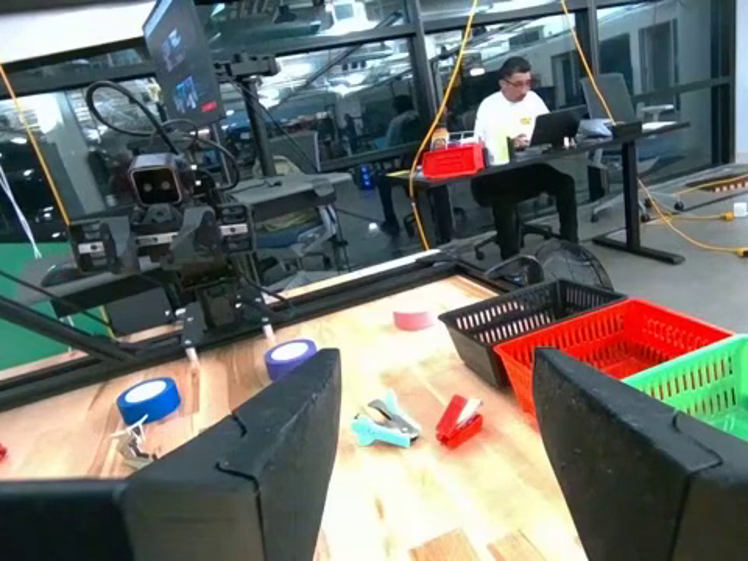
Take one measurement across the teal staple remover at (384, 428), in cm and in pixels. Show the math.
Actual size ≈ 4.5 cm
Edge pixels: (362, 445), (404, 413)
Size in the image = √((404 - 362)² + (445 - 413)²) = 53 px
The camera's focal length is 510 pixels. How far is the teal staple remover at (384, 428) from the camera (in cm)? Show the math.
Depth = focal length × actual size / size in the image = 510 × 4.5 / 53 = 43.3 cm
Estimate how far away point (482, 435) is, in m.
0.412
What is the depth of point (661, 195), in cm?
410.2
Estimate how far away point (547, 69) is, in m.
3.863
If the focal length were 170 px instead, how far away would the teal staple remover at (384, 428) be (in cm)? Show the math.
Depth = focal length × actual size / size in the image = 170 × 4.5 / 53 = 14.4 cm
